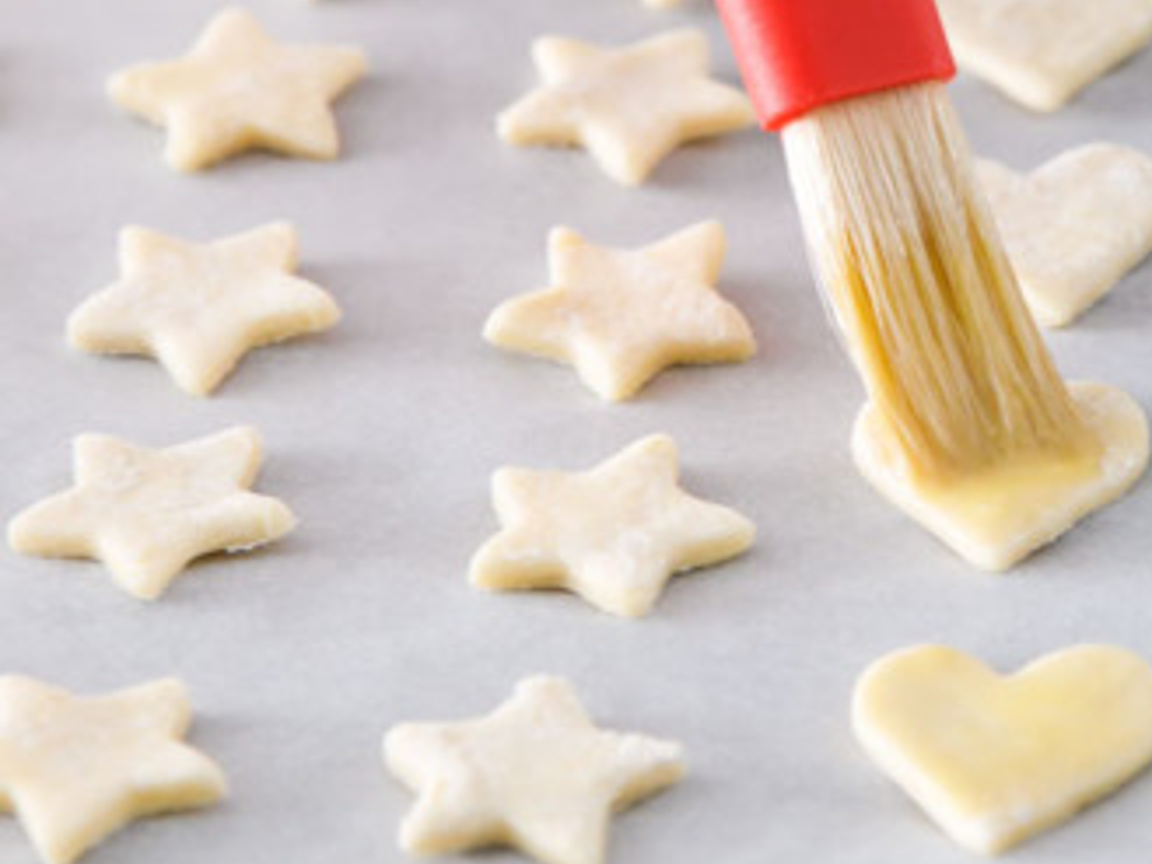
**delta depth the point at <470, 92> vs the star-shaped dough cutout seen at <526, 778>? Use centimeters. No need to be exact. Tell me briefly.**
13 cm farther.

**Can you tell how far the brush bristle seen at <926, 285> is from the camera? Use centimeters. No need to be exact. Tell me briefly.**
65 cm, roughly.

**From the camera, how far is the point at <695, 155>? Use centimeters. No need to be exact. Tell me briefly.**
Estimated at 72 cm.

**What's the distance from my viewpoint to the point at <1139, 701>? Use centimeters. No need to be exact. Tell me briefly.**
62 cm from the camera.

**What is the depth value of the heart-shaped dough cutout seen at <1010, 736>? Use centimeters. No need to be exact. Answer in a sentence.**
It's roughly 61 cm from the lens.

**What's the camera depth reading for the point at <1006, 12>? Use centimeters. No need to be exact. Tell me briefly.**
Roughly 74 cm.

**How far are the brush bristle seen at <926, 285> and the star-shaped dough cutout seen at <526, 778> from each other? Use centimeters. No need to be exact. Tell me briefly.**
roughly 9 cm

